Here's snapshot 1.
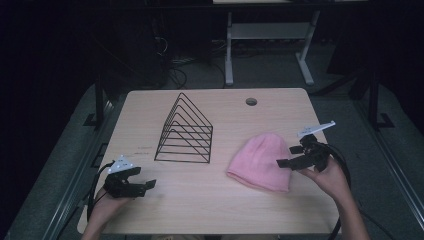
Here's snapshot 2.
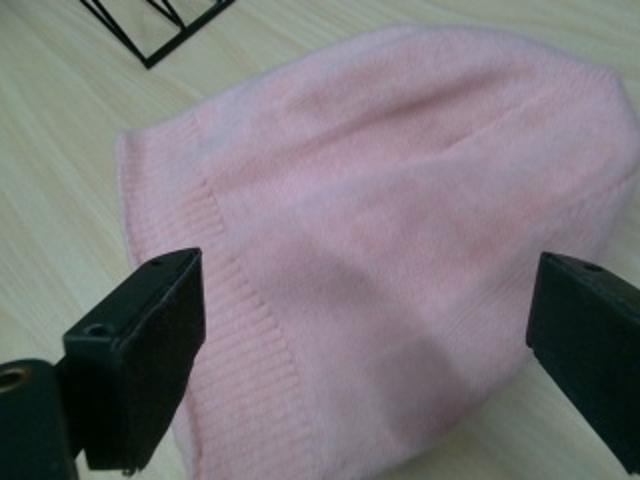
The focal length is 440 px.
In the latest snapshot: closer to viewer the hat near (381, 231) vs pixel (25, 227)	hat near (381, 231)
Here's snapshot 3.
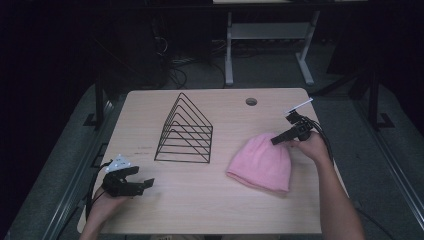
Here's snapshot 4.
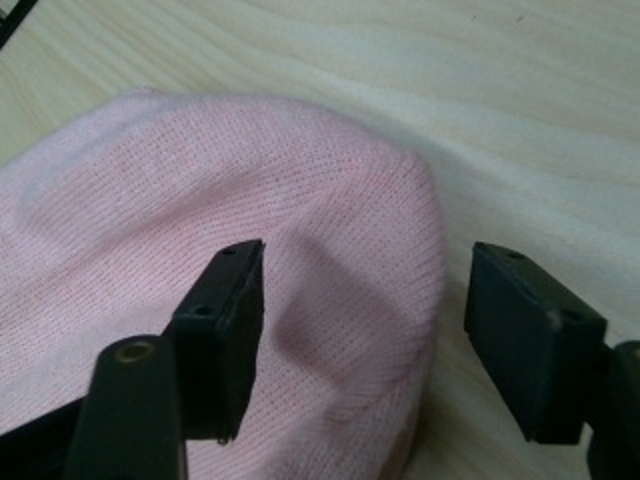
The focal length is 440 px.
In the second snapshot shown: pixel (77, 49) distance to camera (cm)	30.2
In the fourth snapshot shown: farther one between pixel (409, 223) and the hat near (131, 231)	hat near (131, 231)
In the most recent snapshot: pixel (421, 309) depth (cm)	8.8
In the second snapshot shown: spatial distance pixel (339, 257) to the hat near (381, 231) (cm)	1.9
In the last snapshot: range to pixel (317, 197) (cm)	9.8
